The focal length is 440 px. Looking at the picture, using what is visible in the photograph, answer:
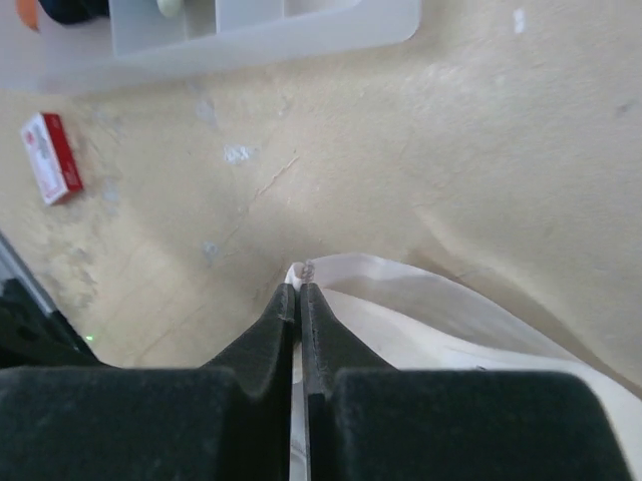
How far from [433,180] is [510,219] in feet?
0.124

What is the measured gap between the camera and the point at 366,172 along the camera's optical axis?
0.224 metres

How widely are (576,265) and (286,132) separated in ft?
0.510

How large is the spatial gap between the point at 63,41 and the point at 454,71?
246 millimetres

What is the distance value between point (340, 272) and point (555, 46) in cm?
13.7

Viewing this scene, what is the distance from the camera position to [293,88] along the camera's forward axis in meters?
0.237

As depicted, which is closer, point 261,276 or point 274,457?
point 274,457

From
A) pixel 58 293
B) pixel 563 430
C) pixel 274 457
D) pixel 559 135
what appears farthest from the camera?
pixel 58 293

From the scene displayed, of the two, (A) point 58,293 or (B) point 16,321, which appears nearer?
(B) point 16,321

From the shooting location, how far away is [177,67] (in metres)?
0.250

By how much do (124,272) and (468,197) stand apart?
10.60 inches

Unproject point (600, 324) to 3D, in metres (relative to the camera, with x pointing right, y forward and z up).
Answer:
(0.115, 0.183, -0.035)

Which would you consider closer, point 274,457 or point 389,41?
point 274,457

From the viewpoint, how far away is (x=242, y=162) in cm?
26.3

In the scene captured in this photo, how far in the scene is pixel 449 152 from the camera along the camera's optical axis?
0.202 m

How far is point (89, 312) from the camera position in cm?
38.0

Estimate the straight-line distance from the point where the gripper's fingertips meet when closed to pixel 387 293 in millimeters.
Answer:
87

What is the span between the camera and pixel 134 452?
0.029 meters

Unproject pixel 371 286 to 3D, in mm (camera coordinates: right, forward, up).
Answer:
(26, 228, -24)

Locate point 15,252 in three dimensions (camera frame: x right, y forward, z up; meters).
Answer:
(-0.316, 0.433, -0.012)

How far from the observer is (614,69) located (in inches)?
6.57

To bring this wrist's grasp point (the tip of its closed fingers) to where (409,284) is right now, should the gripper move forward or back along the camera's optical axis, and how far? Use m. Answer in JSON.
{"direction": "forward", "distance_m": 0.069}

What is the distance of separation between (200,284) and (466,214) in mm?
184

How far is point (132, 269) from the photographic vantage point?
33.6 centimetres

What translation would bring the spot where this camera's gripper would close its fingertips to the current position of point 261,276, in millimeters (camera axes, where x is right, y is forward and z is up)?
(-30, 121, -4)

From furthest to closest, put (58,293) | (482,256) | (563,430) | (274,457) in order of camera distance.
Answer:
(58,293), (482,256), (274,457), (563,430)

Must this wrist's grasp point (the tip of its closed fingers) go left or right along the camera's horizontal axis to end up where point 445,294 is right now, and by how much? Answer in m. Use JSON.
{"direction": "right", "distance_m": 0.067}
